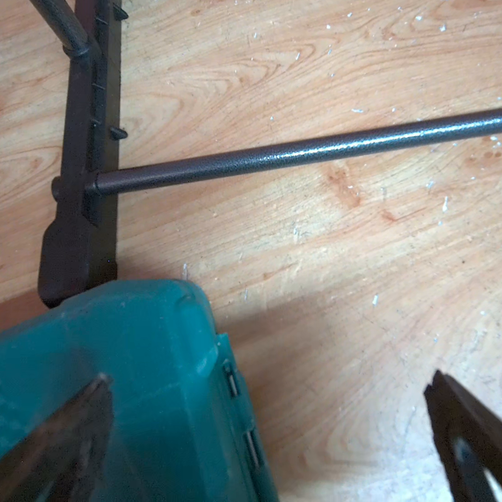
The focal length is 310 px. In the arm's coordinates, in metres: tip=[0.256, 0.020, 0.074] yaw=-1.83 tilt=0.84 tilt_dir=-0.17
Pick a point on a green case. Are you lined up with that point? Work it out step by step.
Green case: pixel (52, 381)
Where the gripper would land if lowered vertically: (271, 374)
Offset right in the picture ~ -0.075 m
Offset up in the picture ~ 0.002 m
Picture right, in the arm's axes = (cos(yaw), sin(yaw)) = (cos(-1.83), sin(-1.83)) = (-0.256, -0.967)
Picture up, in the arm's axes = (-sin(yaw), cos(yaw)) = (0.967, -0.256)
Move = offset right * picture right + offset up * picture up = -0.075 * (-0.256, -0.967) + 0.002 * (0.967, -0.256) = (0.021, 0.072) m
Target = tip + move = (0.256, 0.020) + (0.021, 0.072) = (0.277, 0.092) m
Length of the move = sqrt(0.021**2 + 0.072**2) = 0.075 m
Lined up (within 0.02 m)? 0.075 >= 0.02, so no
